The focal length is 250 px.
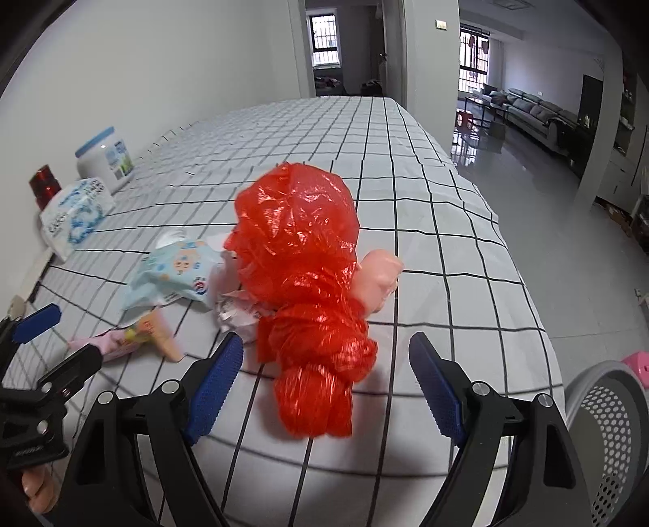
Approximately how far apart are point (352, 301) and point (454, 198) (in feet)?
0.614

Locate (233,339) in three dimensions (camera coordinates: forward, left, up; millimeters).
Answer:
(105, 41, -28)

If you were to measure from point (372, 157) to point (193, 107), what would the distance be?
98.7 centimetres

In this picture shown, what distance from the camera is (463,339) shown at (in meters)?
0.141

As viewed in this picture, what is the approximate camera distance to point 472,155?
6.819 ft

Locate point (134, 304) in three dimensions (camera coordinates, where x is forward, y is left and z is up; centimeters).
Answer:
(16.2, 15.8, -2.3)

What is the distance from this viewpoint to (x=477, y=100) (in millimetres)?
3615

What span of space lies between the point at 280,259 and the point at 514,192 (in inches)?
92.70

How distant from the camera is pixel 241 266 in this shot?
5.28 inches

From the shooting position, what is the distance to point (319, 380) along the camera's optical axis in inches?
4.07

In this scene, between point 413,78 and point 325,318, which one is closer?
point 325,318

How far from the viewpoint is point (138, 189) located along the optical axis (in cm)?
38.0

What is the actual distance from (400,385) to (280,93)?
217.2 cm

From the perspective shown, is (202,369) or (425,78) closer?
(202,369)

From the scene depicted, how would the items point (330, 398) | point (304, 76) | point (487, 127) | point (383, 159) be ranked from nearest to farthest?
point (330, 398) < point (383, 159) < point (304, 76) < point (487, 127)

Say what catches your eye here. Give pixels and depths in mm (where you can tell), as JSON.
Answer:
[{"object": "red bag", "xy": [308, 284], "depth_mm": 117}, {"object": "blue wrapper", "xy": [175, 276], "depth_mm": 163}, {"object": "grey mesh bin", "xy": [609, 418]}]

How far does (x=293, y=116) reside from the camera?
0.552 m

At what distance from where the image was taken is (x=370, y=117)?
495 mm
